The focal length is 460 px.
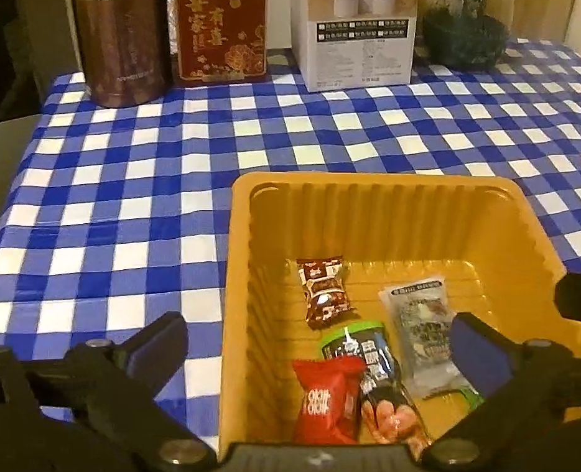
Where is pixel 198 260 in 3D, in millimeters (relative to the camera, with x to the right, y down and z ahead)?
(-70, 19, 352)

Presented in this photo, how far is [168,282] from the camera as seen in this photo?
0.336 m

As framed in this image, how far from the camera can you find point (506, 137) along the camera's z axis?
478 millimetres

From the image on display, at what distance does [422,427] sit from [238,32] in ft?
1.487

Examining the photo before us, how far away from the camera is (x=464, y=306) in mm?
326

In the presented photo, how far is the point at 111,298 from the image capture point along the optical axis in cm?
32.2

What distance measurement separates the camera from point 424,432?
24.3 centimetres

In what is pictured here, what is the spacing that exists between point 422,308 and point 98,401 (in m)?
0.254

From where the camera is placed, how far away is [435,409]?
0.267 m

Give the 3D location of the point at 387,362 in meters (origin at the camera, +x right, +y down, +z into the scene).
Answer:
(0.057, 0.077, 0.268)

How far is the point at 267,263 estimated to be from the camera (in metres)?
0.317

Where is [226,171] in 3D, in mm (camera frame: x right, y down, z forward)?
(-60, -60, 430)

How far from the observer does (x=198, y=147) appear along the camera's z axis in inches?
18.00

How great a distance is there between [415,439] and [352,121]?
35.4 cm

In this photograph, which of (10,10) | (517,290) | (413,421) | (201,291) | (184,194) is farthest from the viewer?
(10,10)

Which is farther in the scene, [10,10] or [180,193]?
[10,10]

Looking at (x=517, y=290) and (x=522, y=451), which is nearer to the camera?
(x=522, y=451)

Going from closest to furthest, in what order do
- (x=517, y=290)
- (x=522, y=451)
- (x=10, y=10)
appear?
(x=522, y=451)
(x=517, y=290)
(x=10, y=10)

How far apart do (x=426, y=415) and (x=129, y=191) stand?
1.018 ft

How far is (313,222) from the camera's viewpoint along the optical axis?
0.335m

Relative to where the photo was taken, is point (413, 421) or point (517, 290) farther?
point (517, 290)

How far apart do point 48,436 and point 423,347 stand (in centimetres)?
24.8

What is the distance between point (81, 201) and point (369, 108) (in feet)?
1.071
